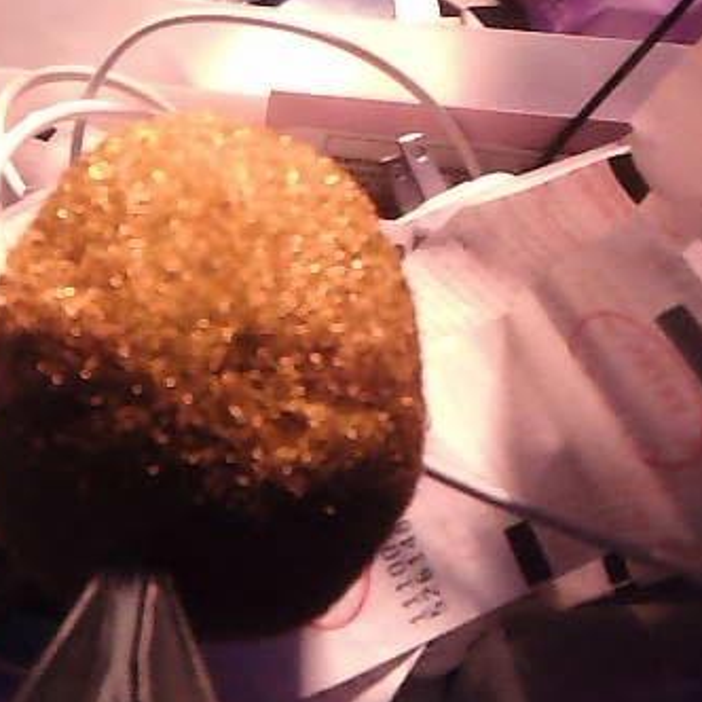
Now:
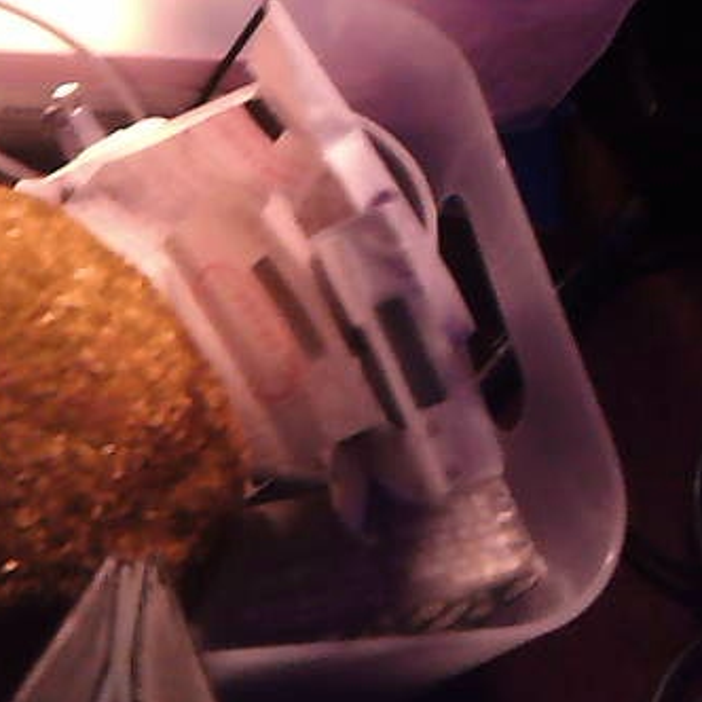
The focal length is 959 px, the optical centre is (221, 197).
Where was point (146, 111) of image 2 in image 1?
[484, 168]
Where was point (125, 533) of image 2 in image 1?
moved
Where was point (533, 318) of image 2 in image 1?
out of view
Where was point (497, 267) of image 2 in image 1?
out of view
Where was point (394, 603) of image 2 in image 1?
out of view
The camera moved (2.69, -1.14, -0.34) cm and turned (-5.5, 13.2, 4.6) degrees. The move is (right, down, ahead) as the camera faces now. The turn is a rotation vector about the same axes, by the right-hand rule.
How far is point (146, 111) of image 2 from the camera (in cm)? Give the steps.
Match in image 1: (484, 168)
Lens distortion: small
Corrected for the turn = (484, 168) rotated by (5.5, -13.2, -4.6) degrees = (251, 66)
Disparity in x = 251 − 146 = 105 px
Pixels from centre = 251 − 221 = 30 px
Depth = (focal length × move right − pixels from centre × move ahead) / disparity = (959 × 2.69 − 30 × (-0.34)) / 105 = (2579.71 − (-10.2)) / 105 = 2589.91 / 105 = 24.7 cm
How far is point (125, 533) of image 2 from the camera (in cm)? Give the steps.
Match in image 1: it moved, so can't triangulate
Estimated depth ≈ 11.5 cm
